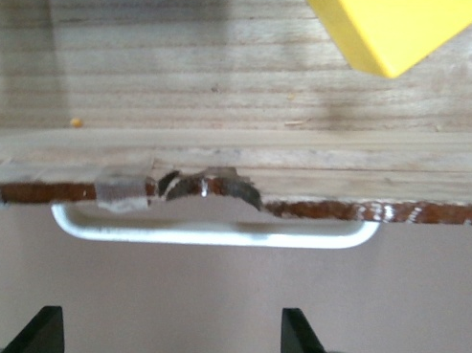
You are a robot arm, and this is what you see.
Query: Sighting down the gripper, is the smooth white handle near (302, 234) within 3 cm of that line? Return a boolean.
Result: False
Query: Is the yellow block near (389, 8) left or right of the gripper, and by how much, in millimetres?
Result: Right: 79 mm
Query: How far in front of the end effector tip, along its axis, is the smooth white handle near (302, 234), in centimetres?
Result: 2.9 cm
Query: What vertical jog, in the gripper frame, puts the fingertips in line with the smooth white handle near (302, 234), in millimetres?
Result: Up: 36 mm
